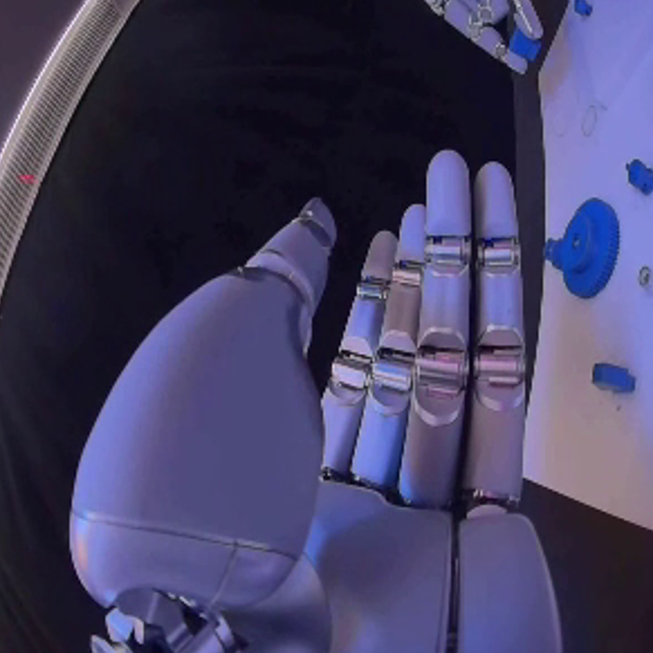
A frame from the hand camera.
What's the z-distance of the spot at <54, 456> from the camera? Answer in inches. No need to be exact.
It's roughly 28 inches from the lens.
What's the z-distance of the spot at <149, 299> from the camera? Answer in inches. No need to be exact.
It's roughly 28 inches from the lens.
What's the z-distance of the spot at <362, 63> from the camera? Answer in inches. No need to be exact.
It's roughly 27 inches from the lens.
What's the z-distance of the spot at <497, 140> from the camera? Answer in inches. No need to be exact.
It's roughly 24 inches from the lens.
